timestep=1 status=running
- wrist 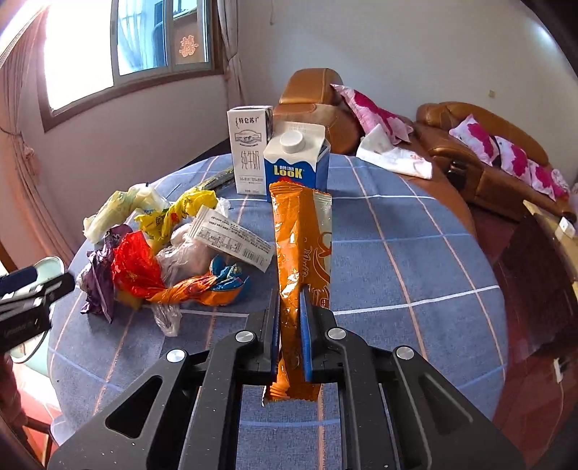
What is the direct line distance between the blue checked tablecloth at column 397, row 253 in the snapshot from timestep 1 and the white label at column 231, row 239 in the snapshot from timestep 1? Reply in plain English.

The distance is about 18.1 centimetres.

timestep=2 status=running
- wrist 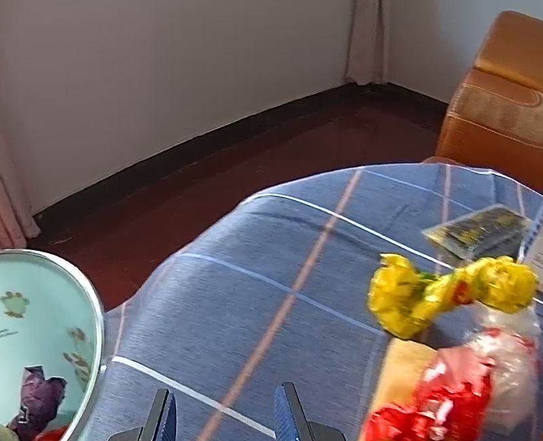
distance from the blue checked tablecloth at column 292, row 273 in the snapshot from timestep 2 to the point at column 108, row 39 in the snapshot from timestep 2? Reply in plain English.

approx 117.9 centimetres

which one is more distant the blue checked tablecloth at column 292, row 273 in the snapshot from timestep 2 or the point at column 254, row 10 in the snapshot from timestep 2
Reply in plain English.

The point at column 254, row 10 in the snapshot from timestep 2 is further away.

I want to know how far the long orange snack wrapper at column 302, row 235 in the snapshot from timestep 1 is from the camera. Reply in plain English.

The camera is 13.5 centimetres from the long orange snack wrapper at column 302, row 235 in the snapshot from timestep 1.

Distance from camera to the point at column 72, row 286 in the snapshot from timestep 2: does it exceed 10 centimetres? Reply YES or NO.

YES

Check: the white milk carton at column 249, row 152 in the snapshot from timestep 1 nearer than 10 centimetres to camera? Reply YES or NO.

NO

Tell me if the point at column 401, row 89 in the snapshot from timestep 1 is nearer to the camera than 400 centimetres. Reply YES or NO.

YES

